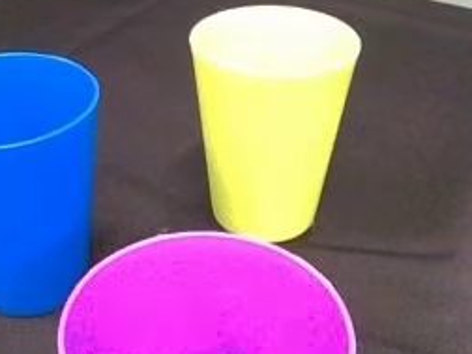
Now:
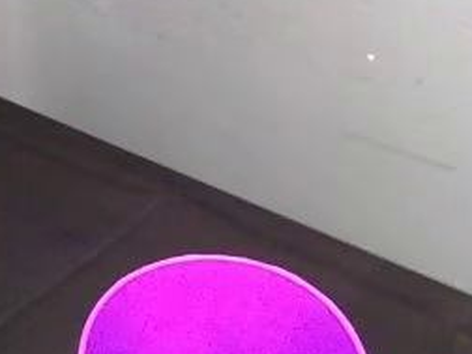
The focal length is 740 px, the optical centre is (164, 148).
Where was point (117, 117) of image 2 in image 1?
out of view
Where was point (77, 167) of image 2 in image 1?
out of view
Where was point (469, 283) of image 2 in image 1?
out of view
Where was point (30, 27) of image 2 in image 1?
out of view
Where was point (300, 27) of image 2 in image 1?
out of view
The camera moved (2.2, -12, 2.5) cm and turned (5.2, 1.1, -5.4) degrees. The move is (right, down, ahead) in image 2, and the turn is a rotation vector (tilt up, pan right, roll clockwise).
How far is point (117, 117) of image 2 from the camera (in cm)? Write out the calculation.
Same point in image 1: out of view, so can't triangulate
Depth ~ 97.4 cm
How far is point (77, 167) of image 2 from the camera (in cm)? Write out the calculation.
Same point in image 1: out of view, so can't triangulate
Depth ~ 58.5 cm
